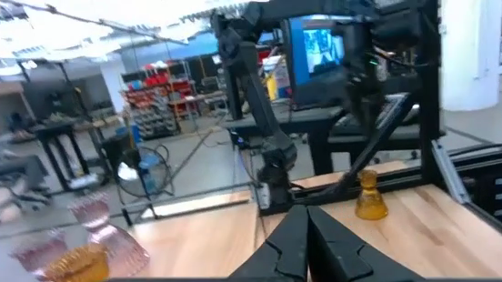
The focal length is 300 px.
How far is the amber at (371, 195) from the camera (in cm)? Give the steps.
True span ≈ 9.7 cm
Endpoints: (371, 170), (371, 219)
Span in the image = 219 - 170 = 49 px
Depth = focal length × true span / span in the image = 300 × 9.7 / 49 = 59.4 cm
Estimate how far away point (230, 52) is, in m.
0.611
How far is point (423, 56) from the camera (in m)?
0.583
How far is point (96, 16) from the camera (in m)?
3.856
